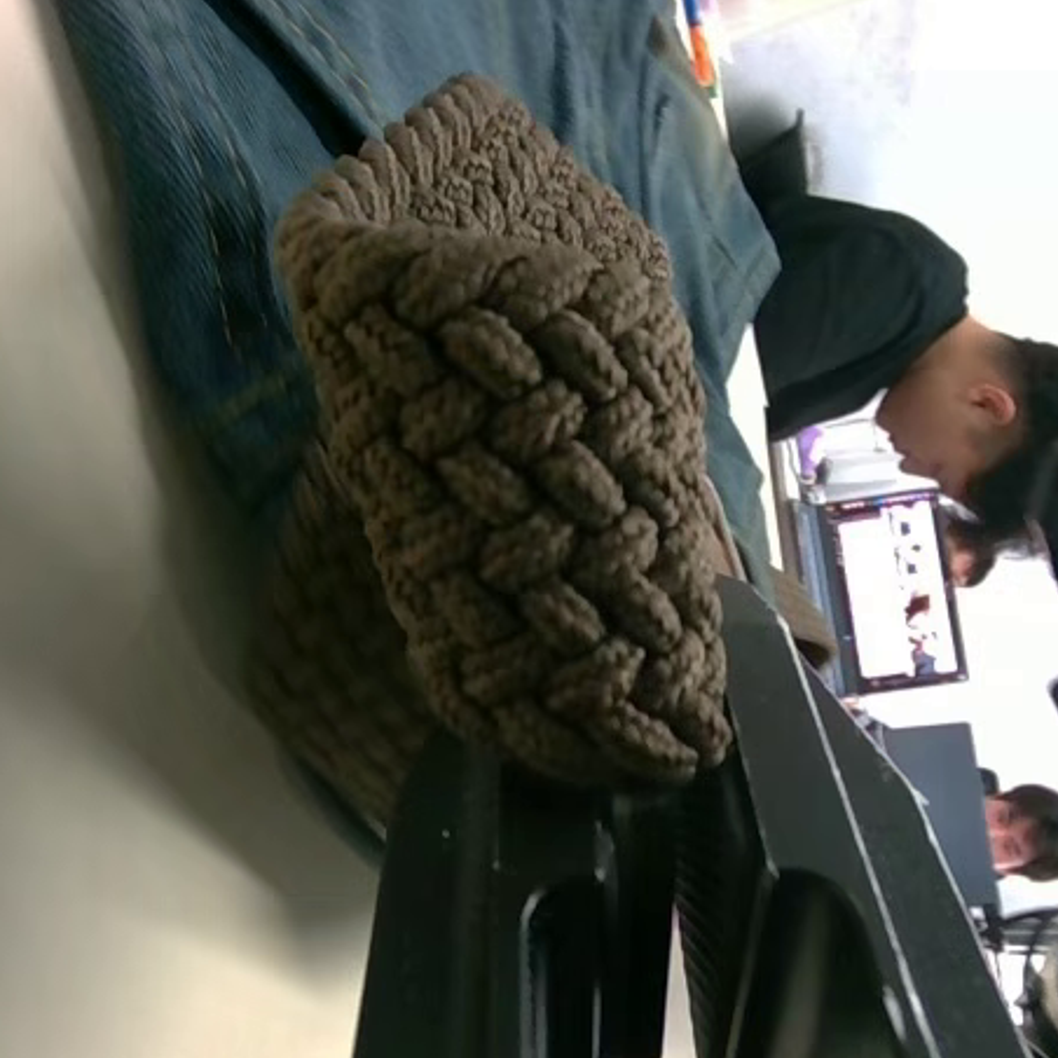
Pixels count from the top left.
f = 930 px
Prompt: Measured side to side, is the braided strap at column 492, row 333 larger than 4 centimetres? Write 1 for yes and 0 for no.
Response: 0

Prompt: what is distance of the braided strap at column 492, row 333 to the camera
Response: approx. 5.7 centimetres

